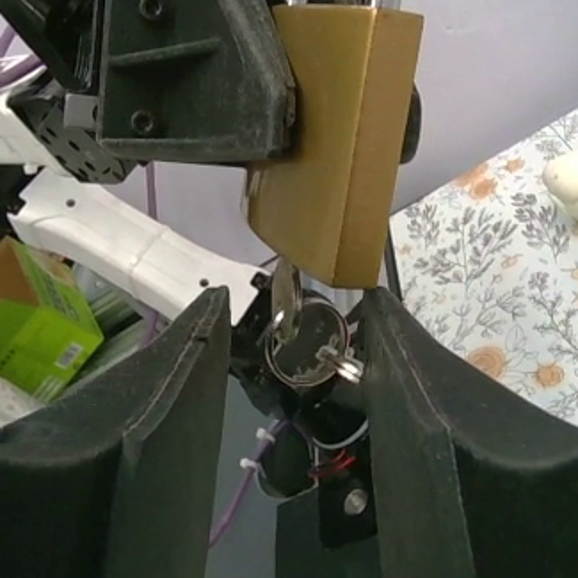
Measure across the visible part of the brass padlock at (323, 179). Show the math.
True span ≈ 4.5 cm
Edges: (309, 274), (350, 5)
Span in pixels = √((350 - 309)² + (274 - 5)²) = 272 px
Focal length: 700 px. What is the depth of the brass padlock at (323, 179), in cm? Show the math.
Distance from the camera = focal length × true span / span in pixels = 700 × 4.5 / 272 = 11.6 cm
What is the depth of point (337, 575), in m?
0.476
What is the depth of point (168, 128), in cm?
17.6
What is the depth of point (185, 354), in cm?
10.3
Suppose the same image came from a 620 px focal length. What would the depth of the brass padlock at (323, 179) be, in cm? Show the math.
Distance from the camera = focal length × true span / span in pixels = 620 × 4.5 / 272 = 10.3 cm
